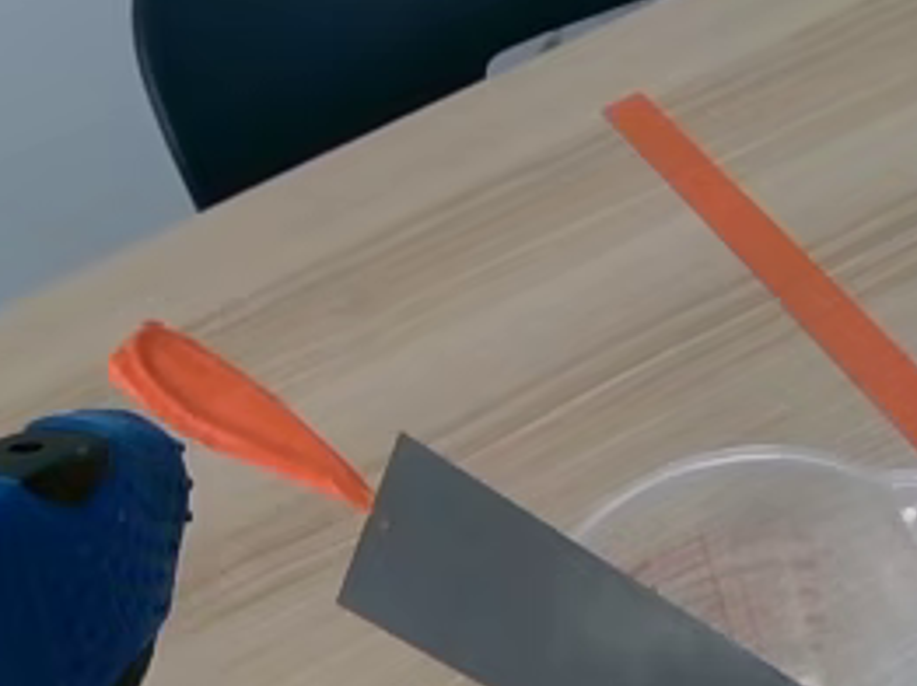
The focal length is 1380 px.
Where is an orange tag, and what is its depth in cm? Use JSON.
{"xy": [180, 379], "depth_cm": 27.2}
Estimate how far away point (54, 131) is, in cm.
118.3
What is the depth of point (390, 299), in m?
0.532
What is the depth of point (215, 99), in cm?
68.1
